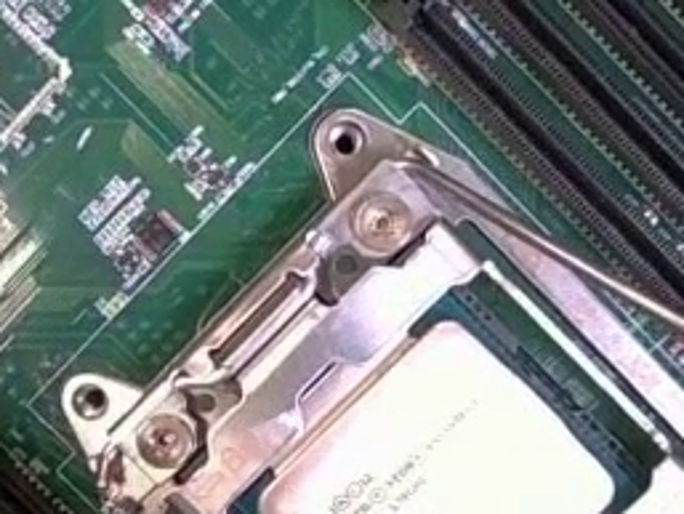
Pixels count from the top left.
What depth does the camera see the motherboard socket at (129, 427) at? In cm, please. Estimated at 15.7 cm.
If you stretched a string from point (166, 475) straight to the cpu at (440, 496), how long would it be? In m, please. About 0.041 m apart.
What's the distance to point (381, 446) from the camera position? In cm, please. Maybe 15.6 cm.
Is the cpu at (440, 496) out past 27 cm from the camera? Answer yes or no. no
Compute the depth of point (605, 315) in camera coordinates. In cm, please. It's 16.4 cm away.
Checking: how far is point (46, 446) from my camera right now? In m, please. Point (46, 446) sits about 0.160 m away.
